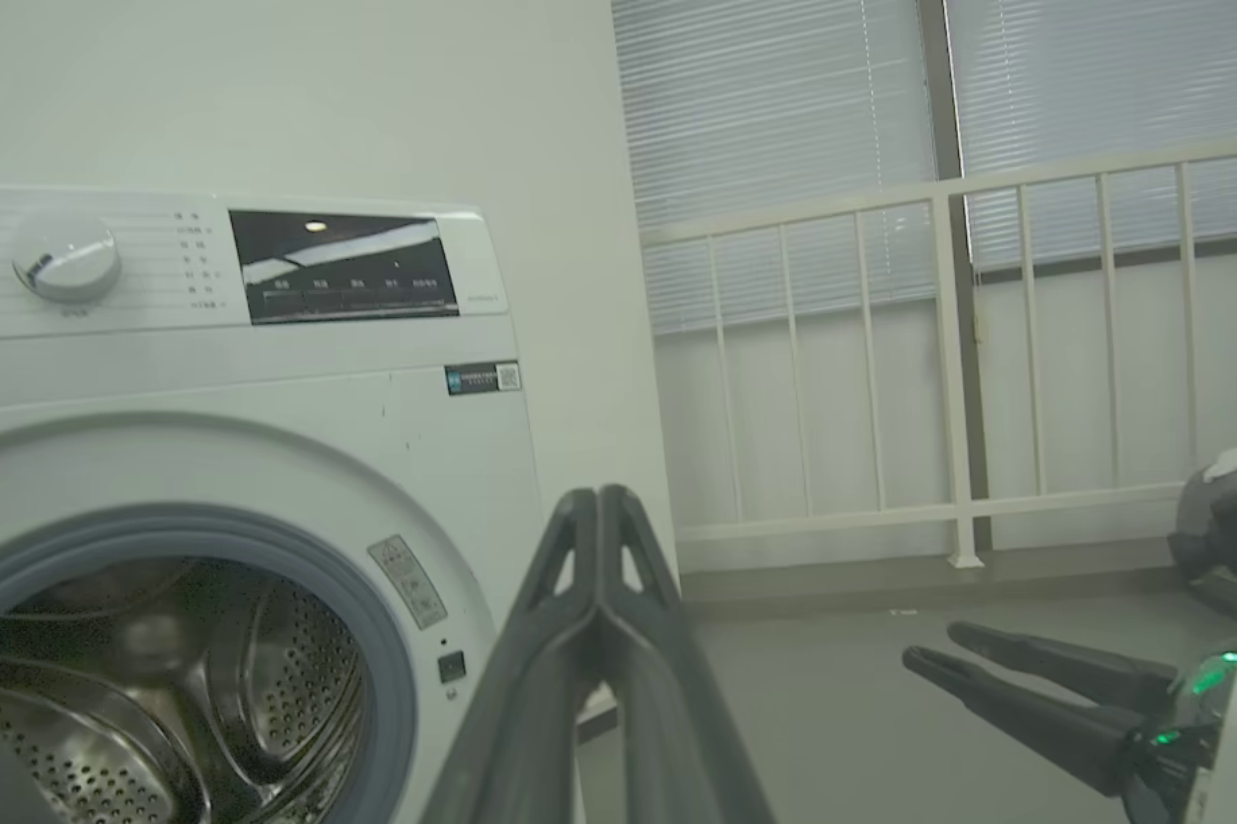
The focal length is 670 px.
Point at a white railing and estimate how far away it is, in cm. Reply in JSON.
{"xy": [943, 193], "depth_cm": 175.1}
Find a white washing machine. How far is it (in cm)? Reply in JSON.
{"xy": [146, 406], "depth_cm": 41.5}
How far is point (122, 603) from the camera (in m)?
0.73
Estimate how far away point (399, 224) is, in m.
0.52
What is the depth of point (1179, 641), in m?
1.35
